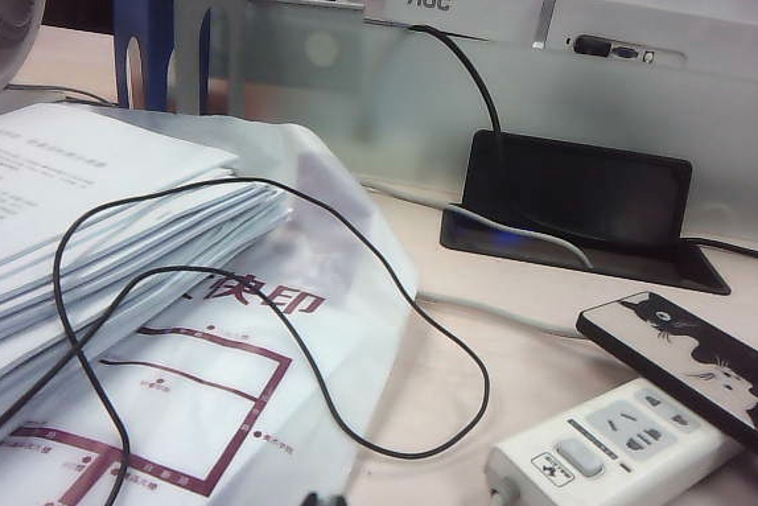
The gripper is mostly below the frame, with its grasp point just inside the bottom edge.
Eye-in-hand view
**Question:** How far off is the grey button near 573,451 from the hand's fingertips? Roughly is fine. Reply in plain English.
**Answer:** The grey button near 573,451 is 23 cm away.

**Question:** How far forward until the jaws are level with the power strip? Roughly is fine. Reply in plain English.
**Answer:** 14 cm.

**Question:** Relative to the gripper, is the power strip on the left?
**Answer:** no

